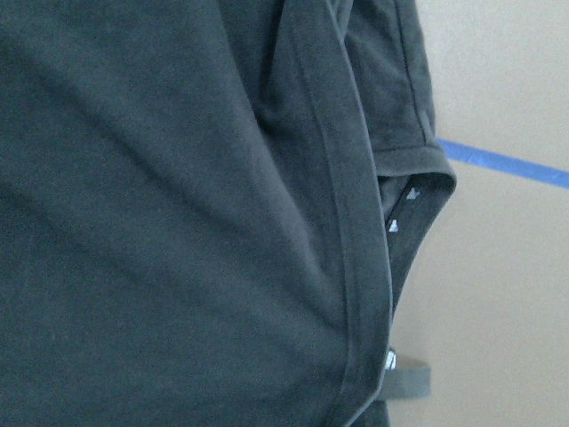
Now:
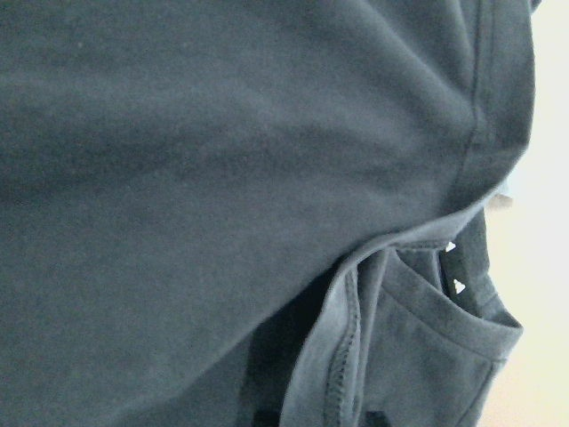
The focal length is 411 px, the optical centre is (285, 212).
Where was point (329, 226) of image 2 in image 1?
out of view
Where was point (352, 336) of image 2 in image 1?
out of view
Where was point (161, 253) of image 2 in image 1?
out of view
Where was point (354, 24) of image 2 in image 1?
[237, 298]
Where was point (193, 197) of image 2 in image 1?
out of view
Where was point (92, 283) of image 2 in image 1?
out of view
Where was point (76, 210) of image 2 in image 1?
out of view
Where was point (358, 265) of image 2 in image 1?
out of view
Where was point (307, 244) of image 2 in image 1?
out of view
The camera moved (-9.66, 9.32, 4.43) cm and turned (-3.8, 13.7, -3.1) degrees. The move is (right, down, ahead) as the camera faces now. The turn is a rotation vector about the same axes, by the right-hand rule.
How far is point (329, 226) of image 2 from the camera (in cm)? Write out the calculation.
Same point in image 1: out of view, so can't triangulate
Estimated depth ≈ 14.3 cm
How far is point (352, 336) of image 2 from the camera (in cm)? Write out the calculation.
Same point in image 1: out of view, so can't triangulate
Estimated depth ≈ 14.8 cm
